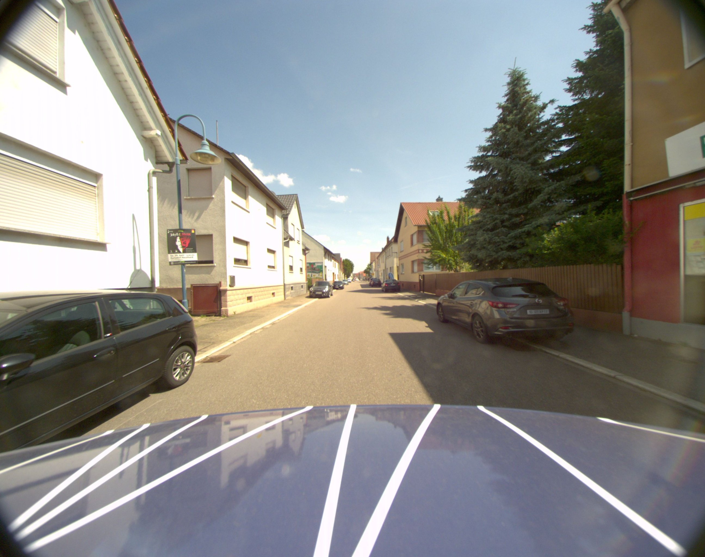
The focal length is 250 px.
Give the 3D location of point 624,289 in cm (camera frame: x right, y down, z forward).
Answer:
(631, 18, 577)

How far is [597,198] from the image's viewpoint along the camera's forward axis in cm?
825

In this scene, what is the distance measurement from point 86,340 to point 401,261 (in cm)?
3069

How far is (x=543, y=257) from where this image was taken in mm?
7222

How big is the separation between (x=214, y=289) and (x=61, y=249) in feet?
19.1

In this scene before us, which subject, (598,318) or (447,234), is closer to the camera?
(598,318)

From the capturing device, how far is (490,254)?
9.28 m

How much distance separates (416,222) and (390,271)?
1907 cm

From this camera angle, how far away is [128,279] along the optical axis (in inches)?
233

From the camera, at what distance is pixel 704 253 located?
14.5ft

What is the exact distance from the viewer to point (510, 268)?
31.9ft

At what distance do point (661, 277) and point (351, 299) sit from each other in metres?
15.5

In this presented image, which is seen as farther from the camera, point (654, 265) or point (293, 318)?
point (293, 318)

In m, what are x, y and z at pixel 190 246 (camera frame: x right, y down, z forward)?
(-3.79, -0.80, 5.75)

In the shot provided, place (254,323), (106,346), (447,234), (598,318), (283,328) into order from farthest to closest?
1. (447,234)
2. (254,323)
3. (283,328)
4. (598,318)
5. (106,346)

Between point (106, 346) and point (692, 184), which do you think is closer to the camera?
point (106, 346)

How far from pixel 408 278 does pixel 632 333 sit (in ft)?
75.7

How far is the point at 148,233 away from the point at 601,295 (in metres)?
11.6

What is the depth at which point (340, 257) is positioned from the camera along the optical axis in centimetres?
7763

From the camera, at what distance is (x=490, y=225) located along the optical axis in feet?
34.2

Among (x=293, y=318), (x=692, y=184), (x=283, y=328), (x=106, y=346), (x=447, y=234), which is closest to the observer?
(x=106, y=346)

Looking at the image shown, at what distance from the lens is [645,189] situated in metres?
5.26

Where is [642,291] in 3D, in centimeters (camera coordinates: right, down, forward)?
(622, 22, 534)
